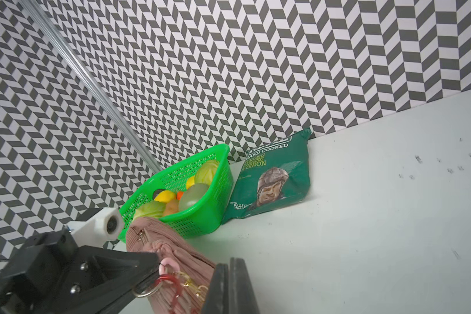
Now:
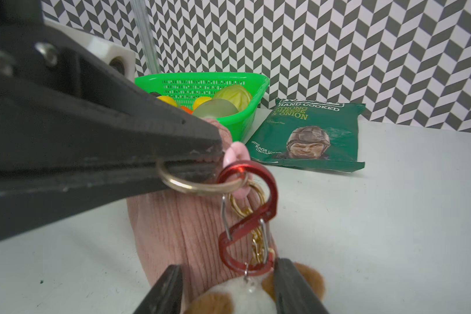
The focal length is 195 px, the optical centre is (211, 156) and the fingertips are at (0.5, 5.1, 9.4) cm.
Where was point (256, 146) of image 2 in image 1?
[235, 205]
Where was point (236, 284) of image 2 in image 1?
out of view
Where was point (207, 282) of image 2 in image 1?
out of view
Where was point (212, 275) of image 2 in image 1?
out of view
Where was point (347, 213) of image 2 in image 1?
[305, 238]
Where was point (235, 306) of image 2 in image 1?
out of view
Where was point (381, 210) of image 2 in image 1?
[329, 224]
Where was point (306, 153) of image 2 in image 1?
[269, 196]
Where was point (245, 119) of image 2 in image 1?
[215, 192]
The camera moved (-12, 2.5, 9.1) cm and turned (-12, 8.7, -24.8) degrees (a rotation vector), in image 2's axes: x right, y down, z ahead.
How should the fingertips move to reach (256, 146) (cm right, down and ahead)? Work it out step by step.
In image 1: (235, 205)
Lens distortion: small
Without the rotation = (235, 205) rotated by (12, -8.7, 24.8) degrees = (192, 163)
Parallax in x = 192 − 256 = -64 px
Pixels from centre = 192 − 211 = -19 px
Depth = (focal length × move right − pixels from centre × move ahead) ÷ parallax = (195 × (-12) − (-19) × 9.1) ÷ (-64) = (-2340 − (-172.9)) ÷ (-64) = -2167.1 ÷ (-64) = 33.9 cm
Right of the camera ≈ 7.9 cm
Down from the camera ≈ -1.6 cm
From the fingertips = (right, down, depth) − fingertips = (7.9, -1.6, 33.9) − (0.5, 5.1, 9.4) = (7.4, -6.7, 24.5) cm
If I closed now, would that point be between the fingertips? no
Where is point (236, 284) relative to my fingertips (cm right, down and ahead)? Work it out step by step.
In image 1: out of view, so can't triangulate
Estimated depth ≈ 9.1 cm
Right of the camera ≈ 1.1 cm
Down from the camera ≈ 5.6 cm
From the fingertips = (right, down, depth) − fingertips = (1.1, 5.6, 9.1) − (0.5, 5.1, 9.4) = (0.6, 0.5, -0.3) cm
If I closed now, would that point be between the fingertips? yes
